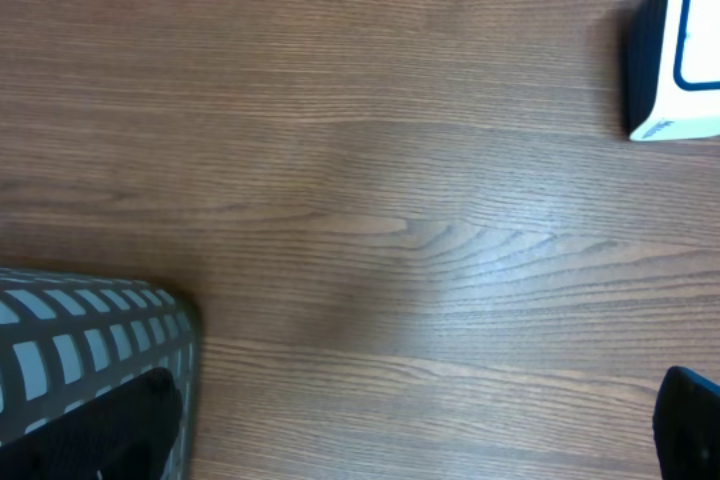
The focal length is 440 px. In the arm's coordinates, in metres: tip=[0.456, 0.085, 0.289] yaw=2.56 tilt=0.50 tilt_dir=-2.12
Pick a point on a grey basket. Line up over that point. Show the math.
Grey basket: at (67, 332)
Going straight down, the gripper lands at: (394, 293)
Error right in the image ~ -0.157 m
Error up in the image ~ -0.007 m
Image right, in the arm's axes = (cos(yaw), sin(yaw)) = (cos(2.56), sin(2.56)) = (-0.836, 0.549)
Image up, in the arm's axes = (-sin(yaw), cos(yaw)) = (-0.549, -0.836)
Move = error right * image right + error up * image up = -0.157 * (-0.836, 0.549) + (-0.007) * (-0.549, -0.836) = (0.135, -0.080) m
Goal = tip + move = (0.456, 0.085) + (0.135, -0.080) = (0.591, 0.005) m
Distance to move = sqrt(0.135**2 + (-0.080)**2) = 0.157 m
Already lined up (within 0.02 m)? 0.157 >= 0.02, so no
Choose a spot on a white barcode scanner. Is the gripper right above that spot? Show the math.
White barcode scanner: at (707, 44)
Going straight down, the gripper lands at: (394, 293)
Error right in the image ~ 0.224 m
Error up in the image ~ 0.188 m
Image right, in the arm's axes = (cos(yaw), sin(yaw)) = (cos(2.56), sin(2.56)) = (-0.836, 0.549)
Image up, in the arm's axes = (-sin(yaw), cos(yaw)) = (-0.549, -0.836)
Move = error right * image right + error up * image up = 0.224 * (-0.836, 0.549) + 0.188 * (-0.549, -0.836) = (-0.290, -0.034) m
Goal = tip + move = (0.456, 0.085) + (-0.290, -0.034) = (0.166, 0.051) m
Distance to move = sqrt((-0.290)**2 + (-0.034)**2) = 0.292 m
Lined up (within 0.02 m)? 0.292 >= 0.02, so no
